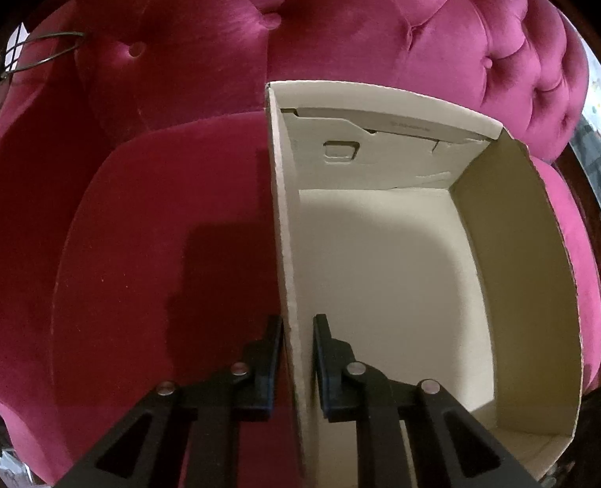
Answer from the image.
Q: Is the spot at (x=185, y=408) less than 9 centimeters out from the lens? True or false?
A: true
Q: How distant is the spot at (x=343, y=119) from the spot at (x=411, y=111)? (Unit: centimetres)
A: Straight line: 5.3 centimeters.
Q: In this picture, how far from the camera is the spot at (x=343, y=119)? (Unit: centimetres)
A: That's 15.8 centimeters.
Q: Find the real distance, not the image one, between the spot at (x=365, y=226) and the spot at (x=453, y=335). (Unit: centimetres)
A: 13.3 centimeters
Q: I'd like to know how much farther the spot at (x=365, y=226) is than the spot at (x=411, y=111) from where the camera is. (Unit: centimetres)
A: Looks like 7.0 centimeters.
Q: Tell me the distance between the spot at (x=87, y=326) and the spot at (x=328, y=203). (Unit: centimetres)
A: I'd say 26.8 centimeters.
